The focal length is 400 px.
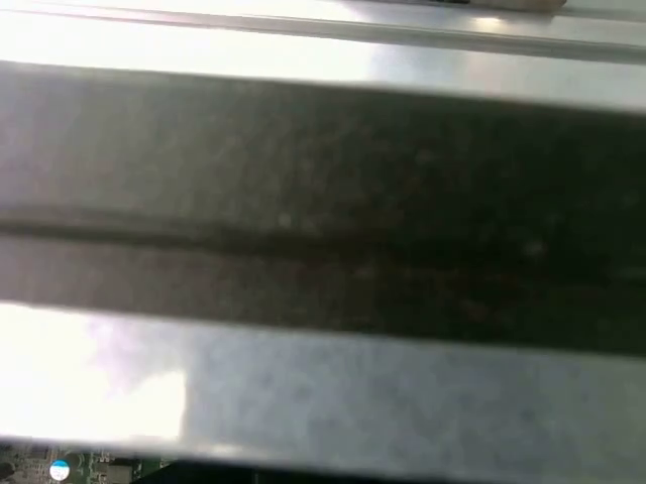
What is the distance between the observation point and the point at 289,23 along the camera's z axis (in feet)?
0.654

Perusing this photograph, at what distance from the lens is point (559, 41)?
0.198m

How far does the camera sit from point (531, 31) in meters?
0.199

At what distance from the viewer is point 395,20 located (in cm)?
19.9

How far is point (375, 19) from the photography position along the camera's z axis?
19.9 cm

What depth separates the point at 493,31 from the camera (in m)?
0.200

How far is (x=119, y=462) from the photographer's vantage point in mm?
159

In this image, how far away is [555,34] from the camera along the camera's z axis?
199mm
